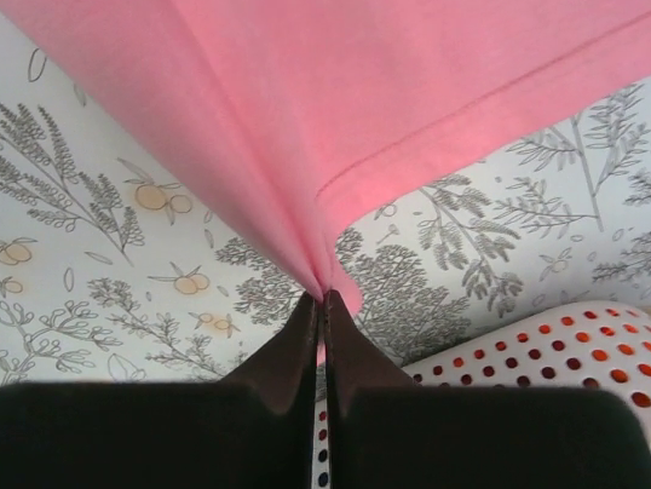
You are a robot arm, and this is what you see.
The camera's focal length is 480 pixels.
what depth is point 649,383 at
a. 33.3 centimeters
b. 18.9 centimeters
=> b.
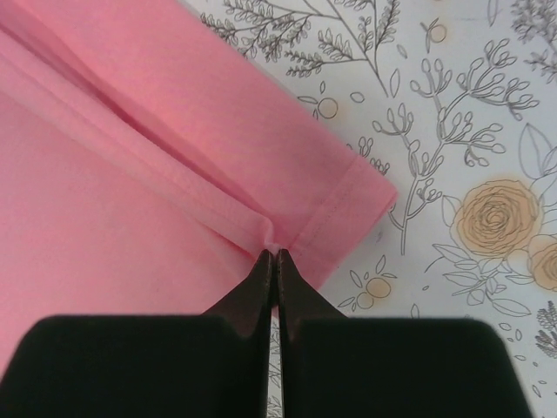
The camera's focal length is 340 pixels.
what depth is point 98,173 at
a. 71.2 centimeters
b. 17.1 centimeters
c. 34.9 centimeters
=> b.
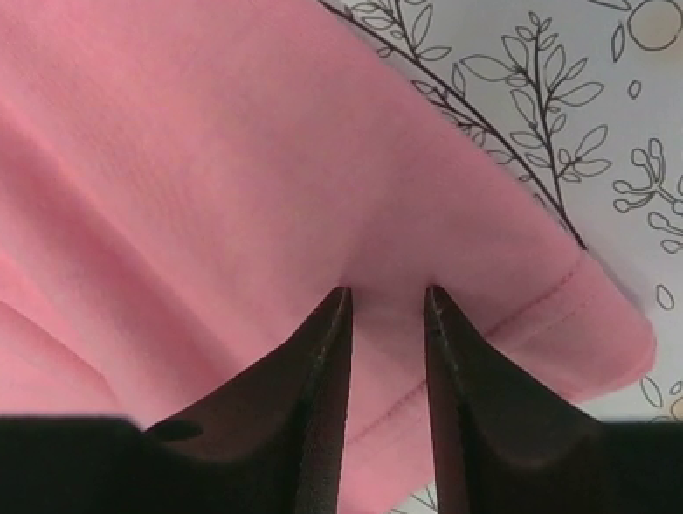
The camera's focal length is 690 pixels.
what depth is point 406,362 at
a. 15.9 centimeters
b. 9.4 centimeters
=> a.
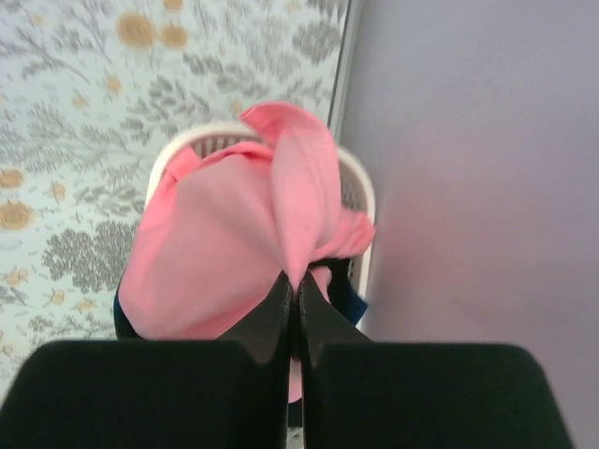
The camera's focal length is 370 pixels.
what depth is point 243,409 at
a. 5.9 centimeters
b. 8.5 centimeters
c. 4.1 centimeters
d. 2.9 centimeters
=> c.
